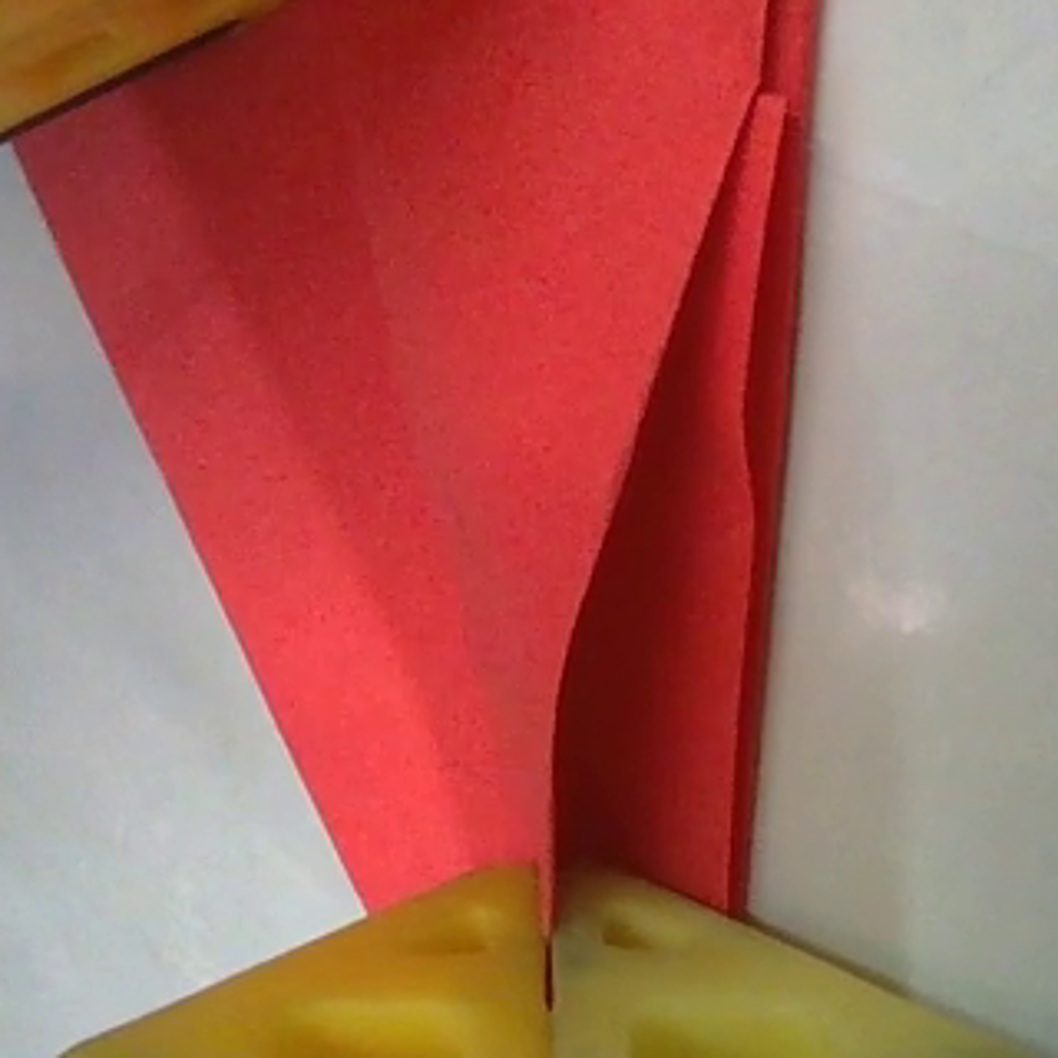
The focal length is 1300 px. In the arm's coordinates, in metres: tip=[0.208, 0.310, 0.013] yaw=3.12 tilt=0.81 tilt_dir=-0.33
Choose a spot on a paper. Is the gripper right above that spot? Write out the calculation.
Paper: at (474, 338)
Spot straight below the gripper: (583, 915)
Gap right in the picture ≈ -0.007 m
Gap up in the picture ≈ 0.043 m
Picture right, in the arm's axes = (cos(yaw), sin(yaw)) = (cos(3.12), sin(3.12)) = (-1.000, 0.022)
Picture up, in the arm's axes = (-sin(yaw), cos(yaw)) = (-0.022, -1.000)
Move = gap right × picture right + gap up × picture up = -0.007 × (-1.000, 0.022) + 0.043 × (-0.022, -1.000) = (0.006, -0.043) m
Goal = tip + move = (0.208, 0.310) + (0.006, -0.043) = (0.214, 0.267) m
Length of the move = √(0.006² + (-0.043)²) = 0.043 m
Lined up (within 0.02 m)? 0.043 ≥ 0.02, so no
